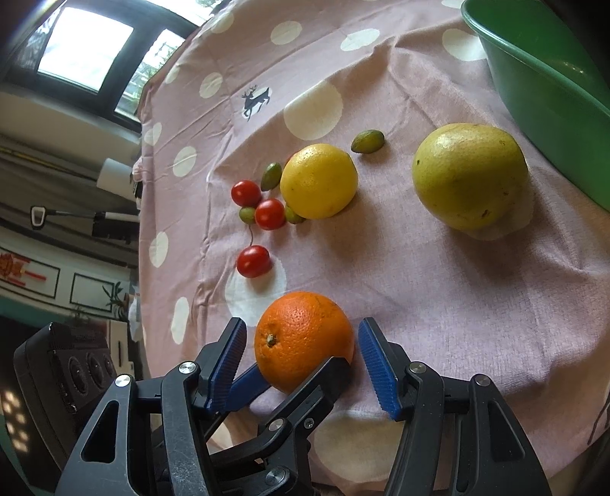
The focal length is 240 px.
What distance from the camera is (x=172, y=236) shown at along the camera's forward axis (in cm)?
37.6

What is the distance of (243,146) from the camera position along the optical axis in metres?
0.25

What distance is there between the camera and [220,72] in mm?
356

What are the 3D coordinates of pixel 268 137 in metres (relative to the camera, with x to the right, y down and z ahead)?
(-0.039, -0.136, 0.230)

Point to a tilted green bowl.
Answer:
(541,76)

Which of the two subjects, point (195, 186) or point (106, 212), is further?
point (106, 212)

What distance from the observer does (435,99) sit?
113 mm

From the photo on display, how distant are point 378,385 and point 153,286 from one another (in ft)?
1.42

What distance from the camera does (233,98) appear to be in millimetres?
351

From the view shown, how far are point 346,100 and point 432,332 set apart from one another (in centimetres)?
20.7

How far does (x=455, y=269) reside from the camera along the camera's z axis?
109mm

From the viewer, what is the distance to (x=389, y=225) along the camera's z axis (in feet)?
0.47

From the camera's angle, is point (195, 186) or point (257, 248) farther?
point (195, 186)

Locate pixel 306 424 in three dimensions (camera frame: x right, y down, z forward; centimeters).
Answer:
(0.1, 6.2, 7.4)

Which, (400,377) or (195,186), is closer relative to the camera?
(400,377)

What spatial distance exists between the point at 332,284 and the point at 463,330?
0.09 m

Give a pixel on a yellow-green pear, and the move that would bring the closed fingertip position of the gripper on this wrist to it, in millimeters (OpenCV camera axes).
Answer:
(469, 176), offset (65, -70, -57)

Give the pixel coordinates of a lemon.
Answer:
(318, 181)

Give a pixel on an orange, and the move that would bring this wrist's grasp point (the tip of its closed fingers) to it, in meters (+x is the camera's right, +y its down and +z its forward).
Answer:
[297,336], offset (-0.004, 0.000, -0.018)

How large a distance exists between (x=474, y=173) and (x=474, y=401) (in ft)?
0.27

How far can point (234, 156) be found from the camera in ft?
0.84
